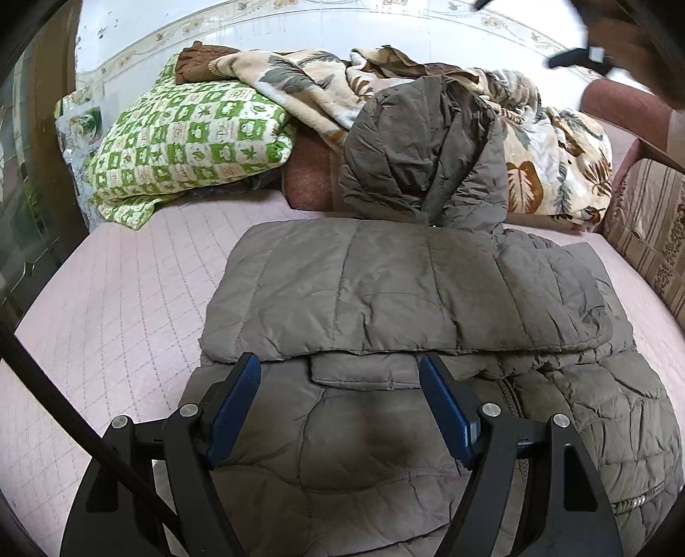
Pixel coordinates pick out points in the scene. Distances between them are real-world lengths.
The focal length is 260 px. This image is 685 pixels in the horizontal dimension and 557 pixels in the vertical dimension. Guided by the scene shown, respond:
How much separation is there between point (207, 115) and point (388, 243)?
1.195ft

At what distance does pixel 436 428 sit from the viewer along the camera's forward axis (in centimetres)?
14.8

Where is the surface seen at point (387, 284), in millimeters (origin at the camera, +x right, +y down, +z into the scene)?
(32, -2, 184)

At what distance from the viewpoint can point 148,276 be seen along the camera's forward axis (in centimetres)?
30.5

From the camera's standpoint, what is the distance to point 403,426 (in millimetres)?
149

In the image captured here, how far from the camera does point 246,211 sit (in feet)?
1.443

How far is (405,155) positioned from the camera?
1.144ft

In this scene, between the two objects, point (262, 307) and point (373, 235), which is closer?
point (262, 307)

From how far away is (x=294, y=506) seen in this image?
109 mm

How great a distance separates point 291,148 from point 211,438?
0.451 m

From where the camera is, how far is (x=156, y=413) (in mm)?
166

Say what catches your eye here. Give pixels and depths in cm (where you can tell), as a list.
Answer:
- grey-brown padded coat (385,300): 17.4 cm
- sleeve (406,295): 17.5 cm
- green-and-white checked quilt (188,145): 33.8 cm
- pink quilted bed (120,300): 26.6 cm
- striped cushion (650,231)

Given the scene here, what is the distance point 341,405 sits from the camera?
0.161 metres

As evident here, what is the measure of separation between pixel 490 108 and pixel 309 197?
37.4cm

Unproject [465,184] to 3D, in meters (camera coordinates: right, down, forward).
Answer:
(0.188, -0.155, 0.349)

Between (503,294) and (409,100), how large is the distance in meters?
0.295

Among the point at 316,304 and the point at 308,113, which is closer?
the point at 316,304

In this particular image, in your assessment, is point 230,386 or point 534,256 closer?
point 230,386
